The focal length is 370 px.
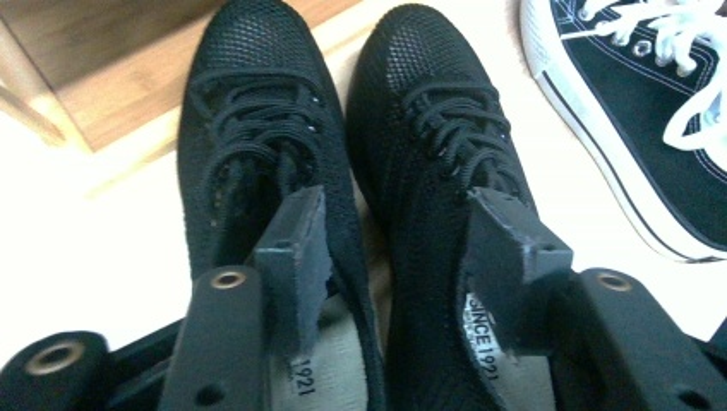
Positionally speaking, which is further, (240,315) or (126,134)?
(126,134)

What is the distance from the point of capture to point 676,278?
0.25 meters

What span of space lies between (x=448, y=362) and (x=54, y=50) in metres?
0.32

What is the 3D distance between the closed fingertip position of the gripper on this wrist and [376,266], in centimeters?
12.2

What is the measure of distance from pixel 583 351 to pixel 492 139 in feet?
0.46

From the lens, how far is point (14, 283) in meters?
0.21

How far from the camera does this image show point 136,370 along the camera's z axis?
0.212 ft

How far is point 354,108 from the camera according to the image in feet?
0.78

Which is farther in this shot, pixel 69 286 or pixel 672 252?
pixel 672 252

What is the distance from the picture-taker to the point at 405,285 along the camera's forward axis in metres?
0.19

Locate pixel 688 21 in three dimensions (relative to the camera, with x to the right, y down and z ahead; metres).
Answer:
(0.192, -0.109, 0.219)

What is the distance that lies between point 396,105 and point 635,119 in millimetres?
159

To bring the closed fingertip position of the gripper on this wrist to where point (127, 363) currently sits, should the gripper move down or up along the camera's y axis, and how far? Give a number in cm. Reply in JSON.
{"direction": "down", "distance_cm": 2.0}

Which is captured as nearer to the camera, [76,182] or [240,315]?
[240,315]

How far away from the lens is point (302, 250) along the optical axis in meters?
0.08

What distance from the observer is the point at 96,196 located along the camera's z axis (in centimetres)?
22.9

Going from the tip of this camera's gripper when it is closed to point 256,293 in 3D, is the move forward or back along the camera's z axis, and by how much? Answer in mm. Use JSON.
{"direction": "back", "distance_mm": 45}

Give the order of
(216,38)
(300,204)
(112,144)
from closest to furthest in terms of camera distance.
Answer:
(300,204) < (216,38) < (112,144)

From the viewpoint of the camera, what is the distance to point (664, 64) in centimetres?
22.8

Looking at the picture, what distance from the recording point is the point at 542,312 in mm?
77

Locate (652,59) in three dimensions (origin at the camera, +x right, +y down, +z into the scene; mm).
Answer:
(183, -93, 234)

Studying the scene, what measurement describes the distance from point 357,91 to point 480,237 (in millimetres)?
165

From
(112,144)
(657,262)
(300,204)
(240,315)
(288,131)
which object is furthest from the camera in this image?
(657,262)

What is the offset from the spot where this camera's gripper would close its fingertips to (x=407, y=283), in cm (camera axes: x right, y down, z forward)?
(1.3, 3.2, 7.7)

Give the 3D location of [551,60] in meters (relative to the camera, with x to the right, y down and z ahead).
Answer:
(0.137, -0.106, 0.270)

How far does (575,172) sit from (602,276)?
22.7cm

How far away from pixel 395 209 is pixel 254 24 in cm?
12.9
